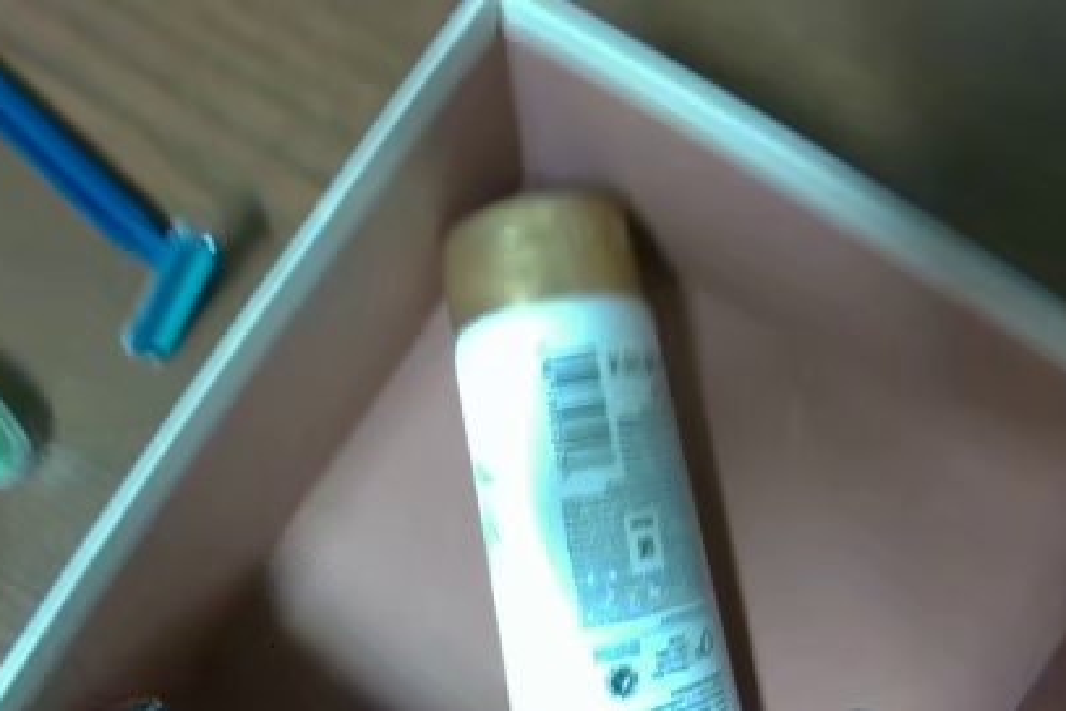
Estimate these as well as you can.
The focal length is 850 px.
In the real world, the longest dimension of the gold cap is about 44 millimeters.
